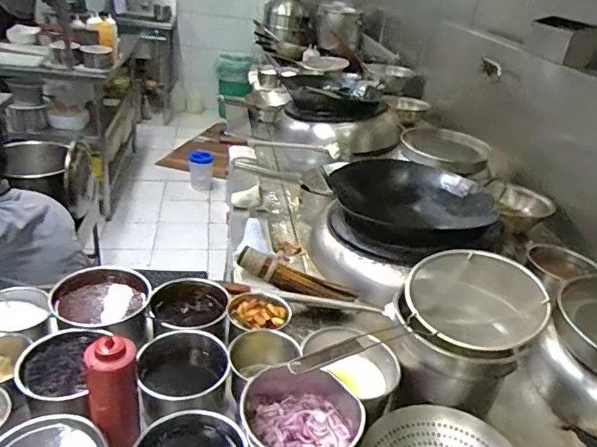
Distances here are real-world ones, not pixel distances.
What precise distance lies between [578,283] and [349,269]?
1.686ft

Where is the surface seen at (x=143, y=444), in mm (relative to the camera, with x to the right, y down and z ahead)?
(-220, 314, 724)

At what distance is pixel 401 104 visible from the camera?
2598 mm

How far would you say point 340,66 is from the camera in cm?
274.3

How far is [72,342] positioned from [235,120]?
5.366ft

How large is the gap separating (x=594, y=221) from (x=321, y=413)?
1160mm

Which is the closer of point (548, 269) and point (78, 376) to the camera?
point (78, 376)

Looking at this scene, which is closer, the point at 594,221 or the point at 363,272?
the point at 363,272

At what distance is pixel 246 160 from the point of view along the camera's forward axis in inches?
71.56

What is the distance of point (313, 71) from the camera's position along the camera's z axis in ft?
8.585

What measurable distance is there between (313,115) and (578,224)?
3.798ft

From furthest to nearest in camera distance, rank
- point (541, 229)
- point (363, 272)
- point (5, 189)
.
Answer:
point (541, 229) > point (5, 189) > point (363, 272)

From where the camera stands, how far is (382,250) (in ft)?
4.154

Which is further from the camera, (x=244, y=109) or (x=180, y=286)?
(x=244, y=109)

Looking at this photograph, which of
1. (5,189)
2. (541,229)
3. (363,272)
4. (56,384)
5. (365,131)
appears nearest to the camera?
(56,384)

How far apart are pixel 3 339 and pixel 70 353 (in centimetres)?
14.3

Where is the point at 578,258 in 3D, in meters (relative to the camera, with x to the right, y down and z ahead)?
(0.726, 0.090, 1.325)

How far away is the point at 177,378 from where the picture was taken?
0.939 meters

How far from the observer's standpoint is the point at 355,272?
1.265m

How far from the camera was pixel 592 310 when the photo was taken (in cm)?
111.2

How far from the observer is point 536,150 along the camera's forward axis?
2.110m

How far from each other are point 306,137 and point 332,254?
98.5 centimetres

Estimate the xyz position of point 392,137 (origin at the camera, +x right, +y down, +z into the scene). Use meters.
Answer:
(0.391, -0.359, 2.132)
